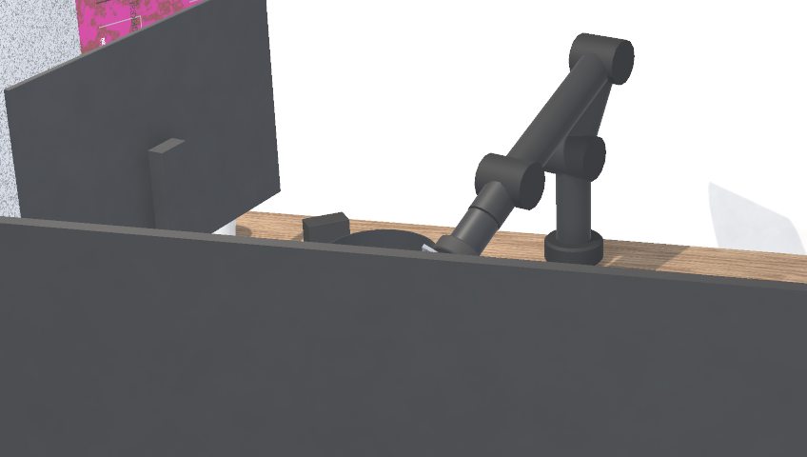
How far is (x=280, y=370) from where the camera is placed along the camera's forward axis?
7.398 feet

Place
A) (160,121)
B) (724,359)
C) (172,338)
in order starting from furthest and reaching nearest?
(160,121) > (172,338) > (724,359)

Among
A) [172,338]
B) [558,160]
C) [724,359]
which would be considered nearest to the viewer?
[724,359]

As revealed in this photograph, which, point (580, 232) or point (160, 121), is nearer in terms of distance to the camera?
point (160, 121)

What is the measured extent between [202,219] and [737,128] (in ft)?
2.968

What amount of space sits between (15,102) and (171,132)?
0.334 meters

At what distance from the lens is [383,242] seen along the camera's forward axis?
2.807m

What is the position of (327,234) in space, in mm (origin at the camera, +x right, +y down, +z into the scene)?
(-115, 9, 2846)

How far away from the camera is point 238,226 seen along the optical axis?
10.105 ft

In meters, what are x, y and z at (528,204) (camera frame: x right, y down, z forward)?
(0.176, -0.034, 2.646)

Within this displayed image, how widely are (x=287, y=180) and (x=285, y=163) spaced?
0.107 feet

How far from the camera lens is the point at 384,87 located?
3.222m

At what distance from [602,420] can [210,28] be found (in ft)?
2.973

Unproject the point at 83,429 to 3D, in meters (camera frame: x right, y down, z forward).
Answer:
(-0.405, 0.255, 2.378)

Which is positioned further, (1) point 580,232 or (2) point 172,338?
(1) point 580,232

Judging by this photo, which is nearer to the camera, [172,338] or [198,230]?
[172,338]

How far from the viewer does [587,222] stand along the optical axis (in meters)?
2.863

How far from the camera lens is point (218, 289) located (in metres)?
2.235

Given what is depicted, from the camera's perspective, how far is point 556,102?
274.3 centimetres

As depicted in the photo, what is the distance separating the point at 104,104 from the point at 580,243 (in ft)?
2.547

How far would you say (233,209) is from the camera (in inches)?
111.60

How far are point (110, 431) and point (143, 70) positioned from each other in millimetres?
523

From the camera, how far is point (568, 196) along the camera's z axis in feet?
9.311
